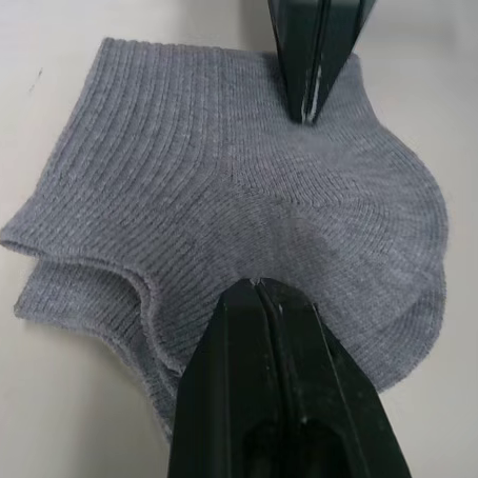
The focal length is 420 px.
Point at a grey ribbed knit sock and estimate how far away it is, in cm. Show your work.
Pixel: (181, 188)
Edge pixels: (7, 224), (442, 256)
Size in pixels = sqrt((442 - 7)^2 + (256 - 224)^2) = 436 px
True size: about 10.8 cm
Depth = focal length * true size / size in pixels = 420 * 10.8 / 436 = 10.4 cm
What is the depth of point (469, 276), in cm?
10.5
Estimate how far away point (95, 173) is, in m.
0.109
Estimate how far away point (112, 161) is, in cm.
11.1
